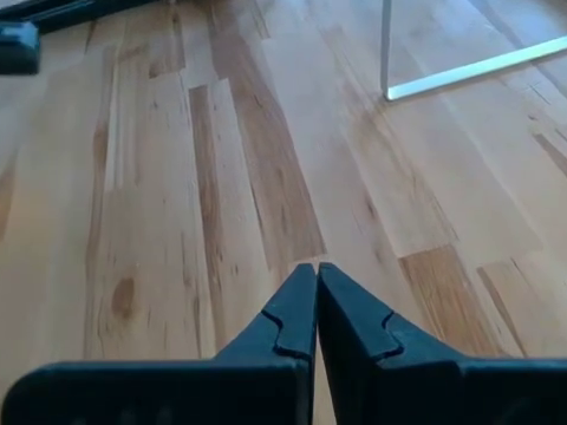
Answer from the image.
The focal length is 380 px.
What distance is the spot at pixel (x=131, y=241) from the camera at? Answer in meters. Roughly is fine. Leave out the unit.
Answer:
0.31
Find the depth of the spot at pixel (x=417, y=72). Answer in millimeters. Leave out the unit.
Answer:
359
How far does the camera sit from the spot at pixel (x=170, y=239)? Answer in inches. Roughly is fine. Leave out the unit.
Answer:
12
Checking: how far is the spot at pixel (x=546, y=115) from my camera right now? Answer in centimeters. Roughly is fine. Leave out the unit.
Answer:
31
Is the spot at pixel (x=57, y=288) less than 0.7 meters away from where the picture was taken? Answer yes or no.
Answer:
Yes.
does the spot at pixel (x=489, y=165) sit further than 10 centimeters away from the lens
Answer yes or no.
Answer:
Yes.
